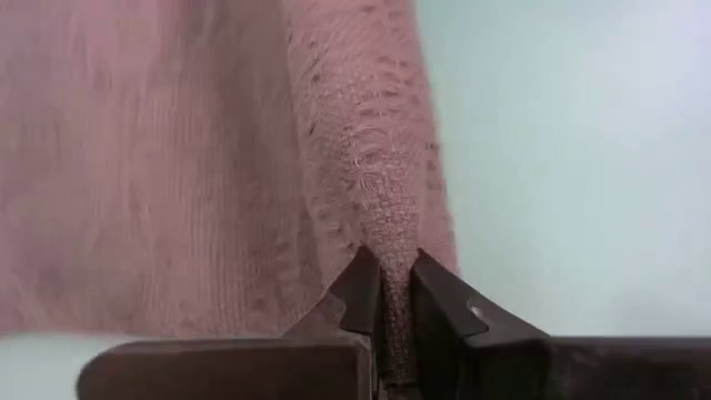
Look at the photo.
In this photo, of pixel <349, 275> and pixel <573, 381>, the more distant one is pixel <349, 275>.
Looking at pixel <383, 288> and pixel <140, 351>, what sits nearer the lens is pixel <140, 351>.
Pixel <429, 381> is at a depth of 0.074 m.
